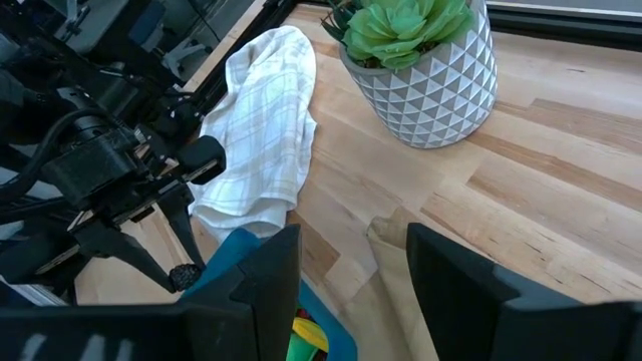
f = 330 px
[request] How far should I advance the hand so its fingertips are level with the white patterned pot at column 431, row 99 in centimeters? Tell me briefly.
[reply] 19.8 cm in the pointing direction.
[request] sideways offset the white patterned pot at column 431, row 99 vs gripper
(Unit: centimeters) Tell me briefly.
[reply] Something like 8.1 cm right.
[request] vertical distance from gripper axis to the white patterned pot at column 431, row 99 (gripper frame) in centimeters? Tell me briefly.
[reply] 2.2 cm up.
